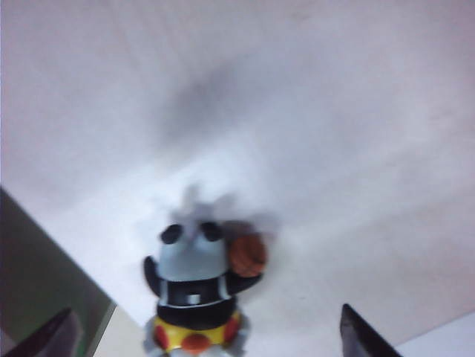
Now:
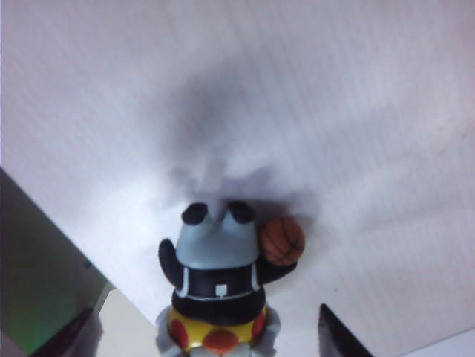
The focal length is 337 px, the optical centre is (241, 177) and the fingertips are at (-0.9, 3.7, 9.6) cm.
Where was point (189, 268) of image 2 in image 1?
[167, 281]
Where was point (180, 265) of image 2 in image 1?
[161, 278]
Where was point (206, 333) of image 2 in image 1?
[184, 337]
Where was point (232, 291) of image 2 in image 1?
[204, 300]
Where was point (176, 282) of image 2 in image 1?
[158, 293]
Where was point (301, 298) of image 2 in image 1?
[273, 305]
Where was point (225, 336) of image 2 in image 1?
[200, 339]
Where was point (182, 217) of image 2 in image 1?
[161, 237]
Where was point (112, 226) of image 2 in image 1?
[104, 245]
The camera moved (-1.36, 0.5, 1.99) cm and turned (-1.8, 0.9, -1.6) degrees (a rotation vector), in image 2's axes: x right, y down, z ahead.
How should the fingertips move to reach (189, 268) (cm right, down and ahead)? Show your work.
Match in image 1: (167, 281)
Lens distortion: small
Corrected for the turn = (167, 281) rotated by (1.8, -0.9, 1.6) degrees = (159, 268)
Shift in x = 159 - 189 = -30 px
Pixels from centre = 159 - 241 = -82 px
Depth = (focal length · move right - pixels from centre · move ahead) / shift = (337 · (-1.36) - (-82) · 1.99) / (-30) = (-458.32 - (-163.18)) / (-30) = -295.14 / (-30) = 9.8 cm
Right of the camera = (x - centre x) · depth / focal length = (189 - 241) · 9.8 / 337 = -1.5 cm
Down from the camera = (y - centre y) · depth / focal length = (268 - 177) · 9.8 / 337 = 2.6 cm
Offset = (right, down, depth) - fingertips = (-1.5, 2.6, 9.8) - (-0.9, 3.7, 9.6) = (-0.6, -1.1, 0.2) cm
Between the fingers? maybe
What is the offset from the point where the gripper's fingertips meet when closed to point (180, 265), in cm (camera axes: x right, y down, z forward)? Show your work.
Match in image 1: (161, 278)
Lens distortion: small
Corrected for the turn = (161, 278) rotated by (1.8, -0.9, 1.6) degrees = (153, 265)
Shift in x = 153 - 180 = -27 px
Pixels from centre = 153 - 241 = -88 px
Depth = (focal length · move right - pixels from centre · move ahead) / shift = (337 · (-1.36) - (-88) · 1.99) / (-27) = (-458.32 - (-175.12)) / (-27) = -283.2 / (-27) = 10.5 cm
Right of the camera = (x - centre x) · depth / focal length = (180 - 241) · 10.5 / 337 = -1.9 cm
Down from the camera = (y - centre y) · depth / focal length = (265 - 177) · 10.5 / 337 = 2.7 cm
Offset = (right, down, depth) - fingertips = (-1.9, 2.7, 10.5) - (-0.9, 3.7, 9.6) = (-1.0, -1.0, 0.9) cm
Between the fingers? maybe
